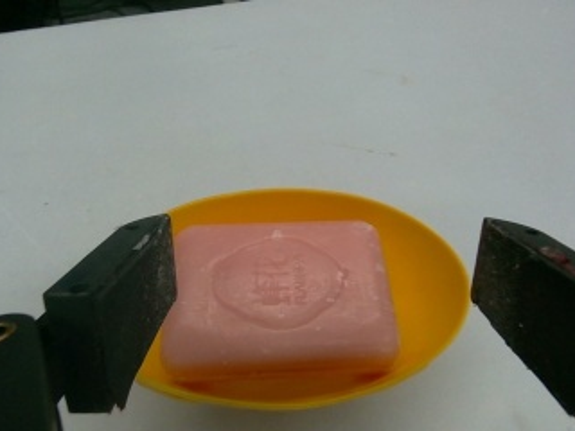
more distant: the spot at [561, 83] or the shallow orange dish at [426, 270]	the spot at [561, 83]
the spot at [6, 304] z distance from camera	18.0 cm
line length the spot at [6, 158] to the shallow orange dish at [426, 270]	23.6 cm
